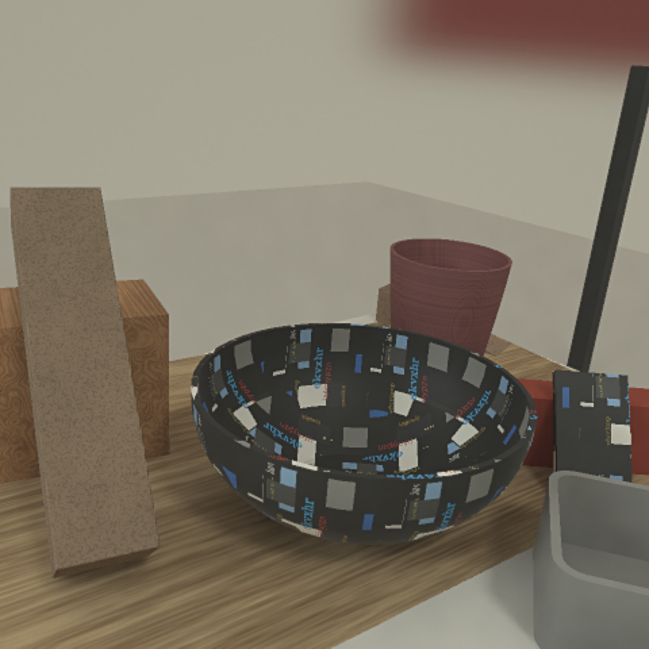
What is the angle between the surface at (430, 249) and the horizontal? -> 85°
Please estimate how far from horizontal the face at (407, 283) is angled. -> 84°
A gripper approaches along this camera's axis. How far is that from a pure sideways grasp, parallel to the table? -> 21°
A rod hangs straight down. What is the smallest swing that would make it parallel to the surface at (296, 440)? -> 56°
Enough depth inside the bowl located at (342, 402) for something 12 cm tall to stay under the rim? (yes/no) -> no
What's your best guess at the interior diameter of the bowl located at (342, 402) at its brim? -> 20 cm
